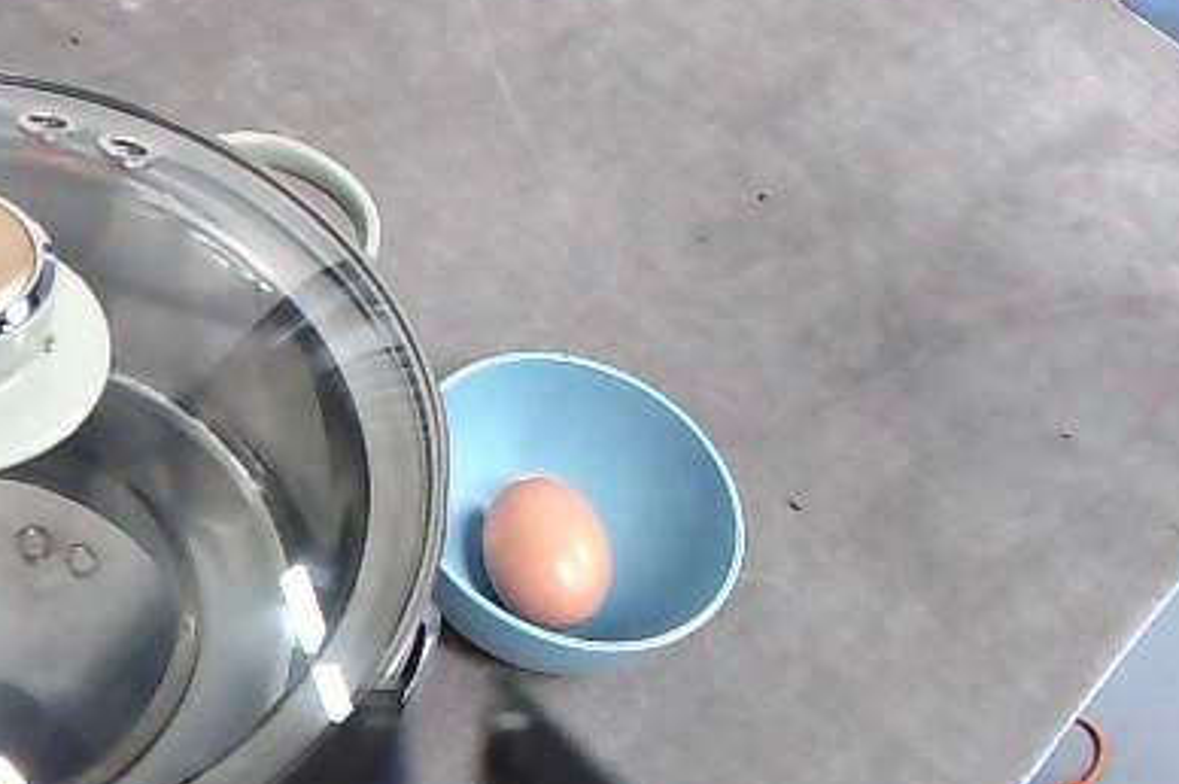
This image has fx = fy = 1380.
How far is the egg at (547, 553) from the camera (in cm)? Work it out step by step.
Real size: about 4.3 cm
Edge pixels: (484, 553), (612, 553)
Apparent size = 612 - 484 = 128 px
Depth = focal length * real size / apparent size = 1380 * 4.3 / 128 = 46.4 cm
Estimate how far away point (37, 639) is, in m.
0.402
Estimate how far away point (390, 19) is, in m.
0.685
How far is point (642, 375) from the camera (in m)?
0.577
